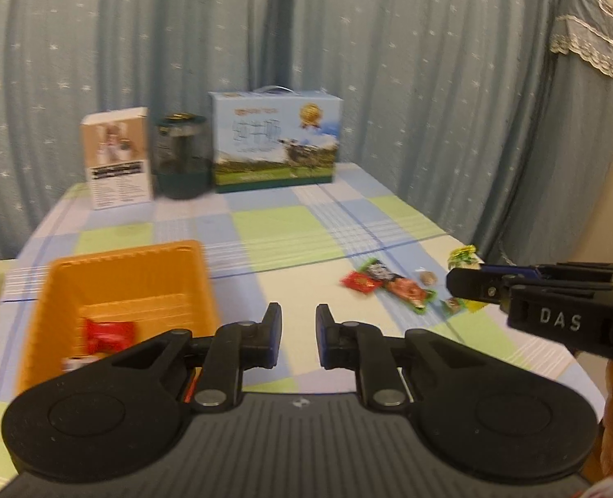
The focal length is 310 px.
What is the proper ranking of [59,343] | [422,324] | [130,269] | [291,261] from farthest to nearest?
1. [291,261]
2. [422,324]
3. [130,269]
4. [59,343]

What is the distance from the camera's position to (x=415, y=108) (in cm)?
93.6

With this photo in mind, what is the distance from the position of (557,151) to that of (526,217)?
34.3 centimetres

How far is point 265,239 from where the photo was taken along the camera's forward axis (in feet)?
1.66

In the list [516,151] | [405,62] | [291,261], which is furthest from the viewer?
[516,151]

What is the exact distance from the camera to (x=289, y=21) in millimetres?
619

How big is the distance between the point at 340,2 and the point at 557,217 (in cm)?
117.0

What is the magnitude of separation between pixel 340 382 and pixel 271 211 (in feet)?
1.21

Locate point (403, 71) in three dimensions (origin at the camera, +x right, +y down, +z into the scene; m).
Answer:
(0.307, -0.552, 0.807)

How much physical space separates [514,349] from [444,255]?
21.9 centimetres

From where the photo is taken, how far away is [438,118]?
1.02 metres

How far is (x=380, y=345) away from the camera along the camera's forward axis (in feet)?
0.29

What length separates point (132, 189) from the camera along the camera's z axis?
547 millimetres

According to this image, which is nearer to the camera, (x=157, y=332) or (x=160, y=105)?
(x=157, y=332)

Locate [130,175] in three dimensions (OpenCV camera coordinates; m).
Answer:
(-0.354, -0.146, 0.531)

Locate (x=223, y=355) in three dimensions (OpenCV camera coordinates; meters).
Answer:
(-0.023, 0.030, 0.080)

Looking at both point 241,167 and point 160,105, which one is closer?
point 241,167

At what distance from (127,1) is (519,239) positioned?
1.68m

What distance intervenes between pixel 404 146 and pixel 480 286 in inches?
36.40

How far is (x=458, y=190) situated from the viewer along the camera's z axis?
118.1 centimetres

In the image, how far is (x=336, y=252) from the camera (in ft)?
1.63

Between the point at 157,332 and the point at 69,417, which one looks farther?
the point at 157,332

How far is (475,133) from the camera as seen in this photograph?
40.83 inches
